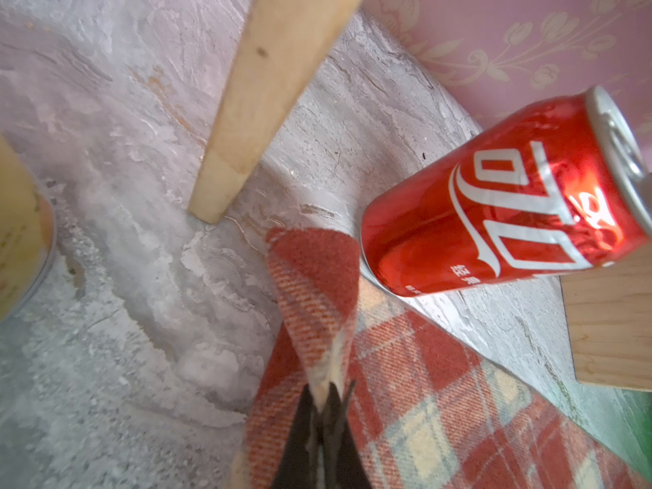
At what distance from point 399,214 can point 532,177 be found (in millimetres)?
59

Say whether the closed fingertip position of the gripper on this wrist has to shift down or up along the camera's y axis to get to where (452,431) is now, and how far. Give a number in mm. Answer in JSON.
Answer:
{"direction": "down", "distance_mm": 62}

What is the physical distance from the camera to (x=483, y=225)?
110 millimetres

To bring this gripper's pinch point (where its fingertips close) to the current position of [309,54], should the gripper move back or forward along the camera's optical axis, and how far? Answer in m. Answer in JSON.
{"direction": "back", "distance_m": 0.046}

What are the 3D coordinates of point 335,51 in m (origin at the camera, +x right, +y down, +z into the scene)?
(0.007, -0.141, 0.213)

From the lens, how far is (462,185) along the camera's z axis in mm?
115

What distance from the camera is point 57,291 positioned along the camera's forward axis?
9.6 centimetres

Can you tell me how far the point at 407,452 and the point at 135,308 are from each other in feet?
0.510

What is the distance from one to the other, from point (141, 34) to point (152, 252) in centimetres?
10.6

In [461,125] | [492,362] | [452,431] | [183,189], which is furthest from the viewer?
[461,125]

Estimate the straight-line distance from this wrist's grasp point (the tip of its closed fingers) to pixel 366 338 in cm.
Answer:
7.0

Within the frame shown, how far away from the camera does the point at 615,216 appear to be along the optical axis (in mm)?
87

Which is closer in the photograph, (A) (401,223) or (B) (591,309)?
(A) (401,223)

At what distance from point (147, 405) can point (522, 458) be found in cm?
25.4

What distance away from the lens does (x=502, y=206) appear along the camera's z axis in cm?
10.3

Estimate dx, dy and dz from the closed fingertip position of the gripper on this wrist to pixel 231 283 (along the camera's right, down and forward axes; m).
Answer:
(-0.043, -0.032, 0.033)

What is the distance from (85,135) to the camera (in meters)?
0.111

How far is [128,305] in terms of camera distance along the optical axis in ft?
0.348

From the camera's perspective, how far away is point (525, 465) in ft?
0.680

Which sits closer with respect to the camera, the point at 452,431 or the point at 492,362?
the point at 452,431

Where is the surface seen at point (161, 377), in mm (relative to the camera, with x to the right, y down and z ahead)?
(-64, 48, 106)

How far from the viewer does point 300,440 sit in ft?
0.228

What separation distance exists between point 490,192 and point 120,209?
0.148m

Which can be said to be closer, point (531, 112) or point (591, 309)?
point (531, 112)

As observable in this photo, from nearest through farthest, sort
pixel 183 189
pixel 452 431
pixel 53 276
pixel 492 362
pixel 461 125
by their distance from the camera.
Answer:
pixel 53 276, pixel 183 189, pixel 452 431, pixel 492 362, pixel 461 125

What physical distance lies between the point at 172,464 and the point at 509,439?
22.5 cm

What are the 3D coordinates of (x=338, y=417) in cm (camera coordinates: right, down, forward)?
(0.3, 4.5, 7.7)
